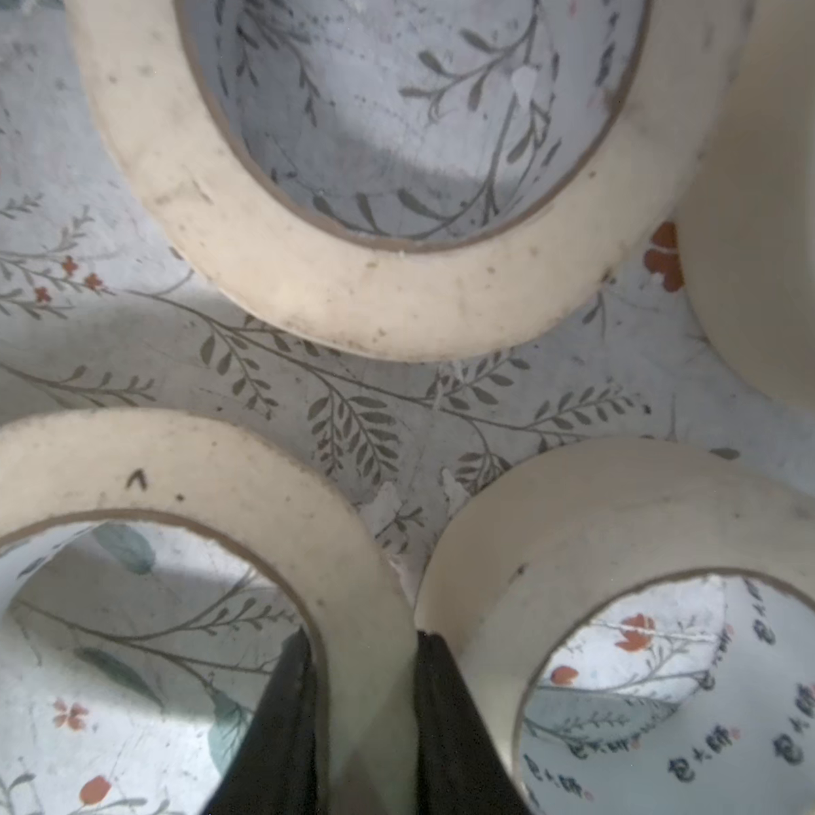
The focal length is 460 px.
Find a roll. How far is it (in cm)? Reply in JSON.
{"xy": [407, 171], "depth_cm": 11.5}
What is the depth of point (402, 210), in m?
0.117
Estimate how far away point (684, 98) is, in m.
0.081
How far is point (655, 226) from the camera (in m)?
0.085
